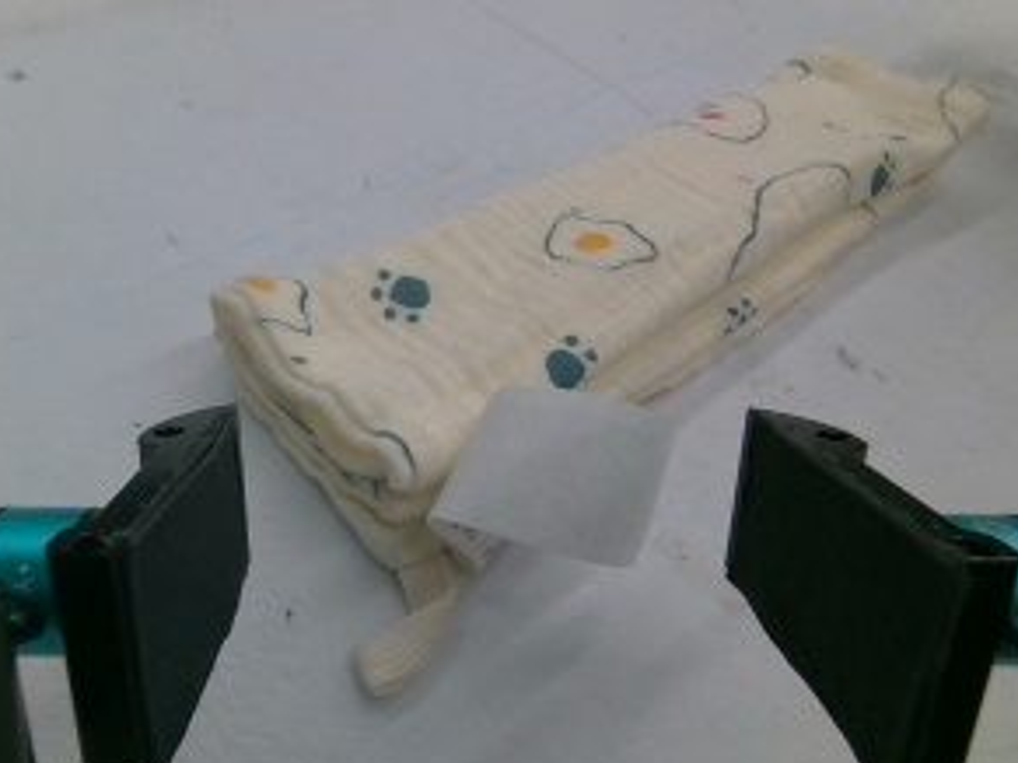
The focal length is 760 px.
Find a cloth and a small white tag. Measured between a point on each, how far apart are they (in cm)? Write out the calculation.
Cloth: at (610, 271), depth ≈ 19.4 cm
Small white tag: at (557, 470), depth ≈ 13.7 cm
Difference across the image ≈ 5.3 cm
Depth difference = 19.4 - 13.7 = 5.7 cm
Total distance = √(difference across the image² + depth difference²) = √(5.3² + 5.7²) = 7.8 cm
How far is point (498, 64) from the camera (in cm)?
30.9
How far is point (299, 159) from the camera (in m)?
0.251
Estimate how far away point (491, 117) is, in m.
0.284
